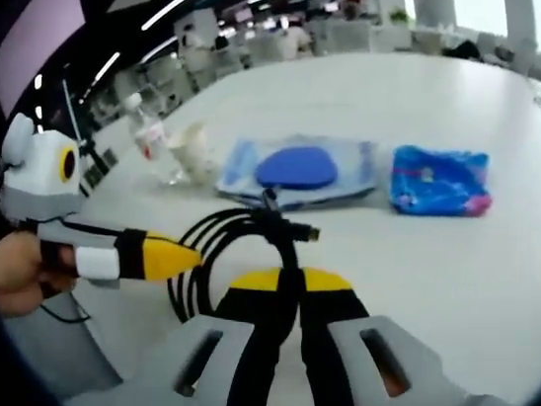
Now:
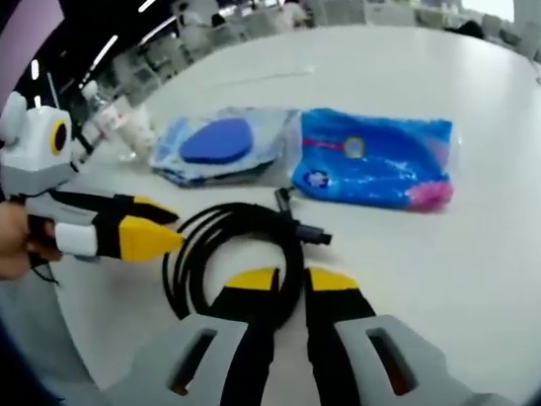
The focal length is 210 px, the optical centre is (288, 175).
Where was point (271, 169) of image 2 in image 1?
[373, 194]
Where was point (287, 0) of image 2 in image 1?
[291, 24]
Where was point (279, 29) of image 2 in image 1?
[284, 53]
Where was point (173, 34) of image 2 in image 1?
[173, 54]
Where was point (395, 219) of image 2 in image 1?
[459, 223]
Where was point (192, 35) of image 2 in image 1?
[195, 56]
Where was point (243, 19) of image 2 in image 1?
[247, 42]
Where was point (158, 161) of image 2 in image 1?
[227, 185]
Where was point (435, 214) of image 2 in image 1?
[479, 220]
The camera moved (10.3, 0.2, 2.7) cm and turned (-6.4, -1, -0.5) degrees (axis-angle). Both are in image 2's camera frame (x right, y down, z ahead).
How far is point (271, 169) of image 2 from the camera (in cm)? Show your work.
Same point in image 1: (373, 194)
Lens distortion: small
Corrected for the turn = (373, 194) rotated by (6.4, 1, 0.5) degrees = (377, 171)
Disparity in x = 377 - 271 = 106 px
Pixels from centre = 377 - 288 = 89 px
Depth = (focal length · move right - pixels from centre · move ahead) / disparity = (210 · 10.3 - 89 · 2.7) / 106 = (2163 - 240.3) / 106 = 1922.7 / 106 = 18.1 cm
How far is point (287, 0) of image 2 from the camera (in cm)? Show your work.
Same point in image 1: (291, 24)
Lens distortion: too large to triangulate
Estimated depth ≈ 216.6 cm
